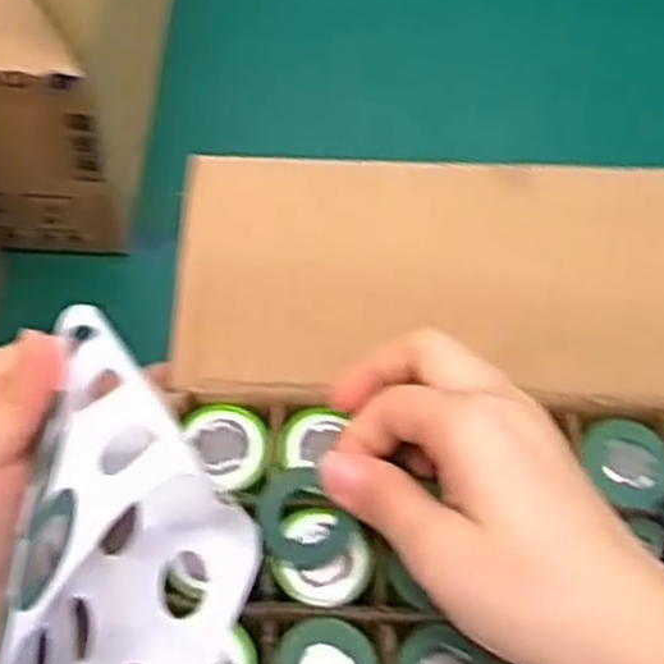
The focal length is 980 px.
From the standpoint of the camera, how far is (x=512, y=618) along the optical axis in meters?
0.282

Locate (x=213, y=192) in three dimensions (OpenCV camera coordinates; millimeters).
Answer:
(-47, -56, 384)

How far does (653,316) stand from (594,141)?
0.413 m

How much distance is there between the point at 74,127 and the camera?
468mm

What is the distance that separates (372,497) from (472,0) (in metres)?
0.602

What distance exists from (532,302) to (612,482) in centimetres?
7.1

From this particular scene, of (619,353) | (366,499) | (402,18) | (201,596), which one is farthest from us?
(402,18)

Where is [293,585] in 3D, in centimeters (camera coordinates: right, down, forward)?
(-1.3, 8.2, 34.0)

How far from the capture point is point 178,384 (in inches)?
14.41

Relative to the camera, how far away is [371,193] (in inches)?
15.46

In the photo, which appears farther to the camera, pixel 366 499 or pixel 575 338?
pixel 575 338

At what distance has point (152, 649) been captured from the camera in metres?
0.290

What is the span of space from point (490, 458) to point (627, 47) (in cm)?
57.8

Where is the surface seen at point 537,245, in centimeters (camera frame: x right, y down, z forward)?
(8.1, -3.5, 38.7)

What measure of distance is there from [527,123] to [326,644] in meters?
0.535

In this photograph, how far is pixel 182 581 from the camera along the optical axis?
28.7cm

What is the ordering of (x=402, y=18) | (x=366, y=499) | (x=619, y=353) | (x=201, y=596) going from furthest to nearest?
(x=402, y=18), (x=619, y=353), (x=366, y=499), (x=201, y=596)

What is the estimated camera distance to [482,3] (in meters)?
0.803

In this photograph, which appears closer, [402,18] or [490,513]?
[490,513]

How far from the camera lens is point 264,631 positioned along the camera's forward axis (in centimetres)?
33.2

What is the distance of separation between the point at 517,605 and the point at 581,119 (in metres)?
0.564

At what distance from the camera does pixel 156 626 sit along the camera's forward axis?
290 mm

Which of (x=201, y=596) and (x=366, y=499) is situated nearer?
(x=201, y=596)
